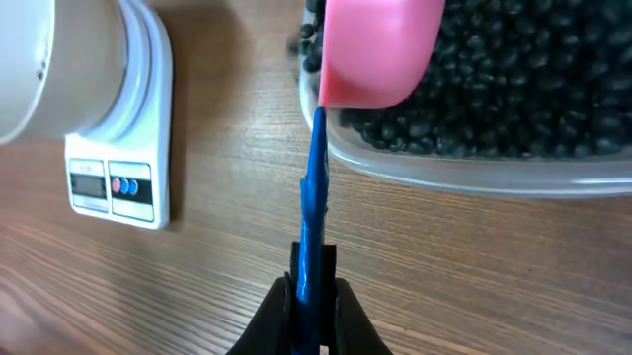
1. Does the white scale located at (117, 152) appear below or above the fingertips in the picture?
Above.
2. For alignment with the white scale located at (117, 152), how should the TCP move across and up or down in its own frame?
Left: 19.0cm; down: 3.4cm.
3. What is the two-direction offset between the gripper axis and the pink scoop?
Right: 2.3cm; up: 7.1cm.
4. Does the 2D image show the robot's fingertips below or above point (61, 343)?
Above.
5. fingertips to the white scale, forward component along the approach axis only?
About 21.5cm.
